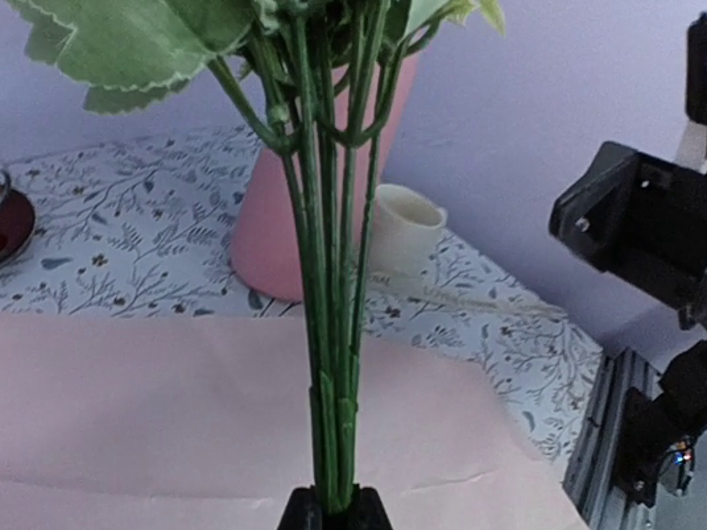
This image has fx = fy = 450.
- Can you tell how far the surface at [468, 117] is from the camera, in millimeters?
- about 701mm
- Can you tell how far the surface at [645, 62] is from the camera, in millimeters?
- about 506mm
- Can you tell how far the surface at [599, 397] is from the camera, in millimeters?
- about 510mm
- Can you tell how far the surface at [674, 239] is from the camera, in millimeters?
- about 193mm
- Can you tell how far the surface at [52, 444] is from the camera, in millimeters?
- about 239mm
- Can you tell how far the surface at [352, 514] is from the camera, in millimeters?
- about 80mm
